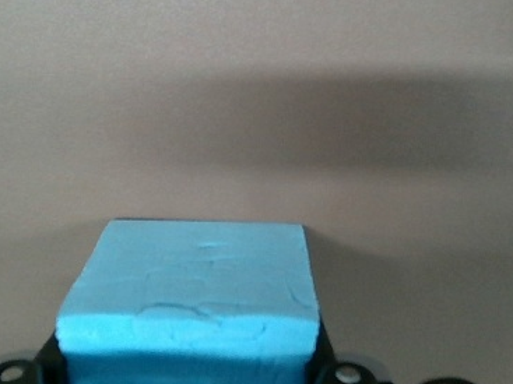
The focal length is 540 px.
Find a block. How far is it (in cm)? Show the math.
Location: (186, 328)
Endpoints: (59, 340), (316, 340)
Size in pixels = 316 - 59 = 257 px
Physical size: about 5.9 cm
Depth = focal length * physical size / size in pixels = 540 * 5.9 / 257 = 12.4 cm
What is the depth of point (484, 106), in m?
0.168
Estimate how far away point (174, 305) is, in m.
0.120
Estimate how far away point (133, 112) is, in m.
0.178
